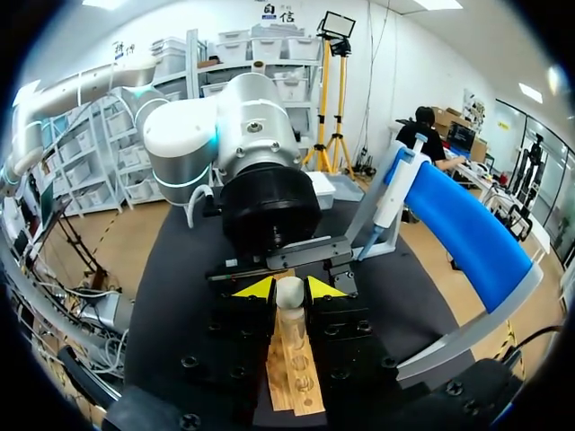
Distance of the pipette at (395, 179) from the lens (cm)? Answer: 22.4 cm
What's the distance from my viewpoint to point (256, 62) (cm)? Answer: 113.2 cm
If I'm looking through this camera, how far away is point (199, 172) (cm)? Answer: 25.4 cm
